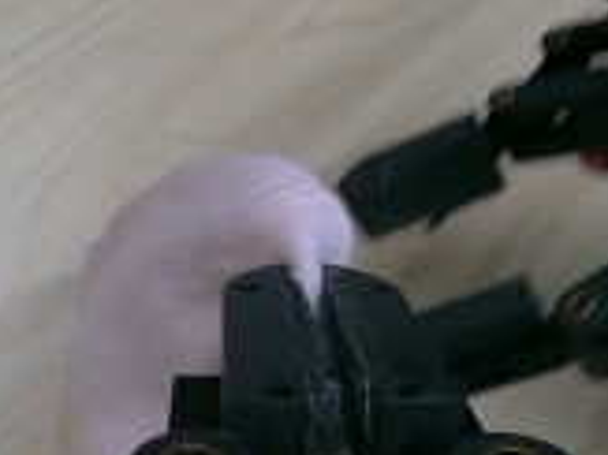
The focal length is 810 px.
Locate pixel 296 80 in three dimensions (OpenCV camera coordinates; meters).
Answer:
(-0.003, -0.049, 0.276)

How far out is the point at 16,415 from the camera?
0.18 m

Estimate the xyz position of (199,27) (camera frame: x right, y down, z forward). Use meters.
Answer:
(-0.036, -0.066, 0.275)

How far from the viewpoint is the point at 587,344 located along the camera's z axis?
161 mm

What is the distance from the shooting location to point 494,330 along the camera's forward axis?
0.556 ft

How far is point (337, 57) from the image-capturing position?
28.9 cm

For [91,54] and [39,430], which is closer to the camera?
[39,430]

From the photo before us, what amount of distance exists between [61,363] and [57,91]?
89 mm

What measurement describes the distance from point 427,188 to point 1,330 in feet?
0.37

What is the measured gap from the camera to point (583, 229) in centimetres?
28.3

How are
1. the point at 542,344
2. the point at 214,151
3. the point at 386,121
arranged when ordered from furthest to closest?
the point at 386,121, the point at 214,151, the point at 542,344

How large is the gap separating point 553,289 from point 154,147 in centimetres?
13.3

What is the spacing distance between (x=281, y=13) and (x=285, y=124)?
0.05 m

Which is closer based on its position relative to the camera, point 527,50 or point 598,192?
point 598,192

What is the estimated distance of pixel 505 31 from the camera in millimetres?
332

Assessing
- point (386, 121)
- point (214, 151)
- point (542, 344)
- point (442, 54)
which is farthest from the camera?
point (442, 54)

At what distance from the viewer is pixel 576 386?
24.4cm

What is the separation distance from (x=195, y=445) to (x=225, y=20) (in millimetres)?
228

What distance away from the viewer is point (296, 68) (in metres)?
0.28

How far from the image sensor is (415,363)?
0.09 m

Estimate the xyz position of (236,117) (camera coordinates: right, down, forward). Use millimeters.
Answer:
(-22, -34, 258)

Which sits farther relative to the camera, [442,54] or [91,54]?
[442,54]
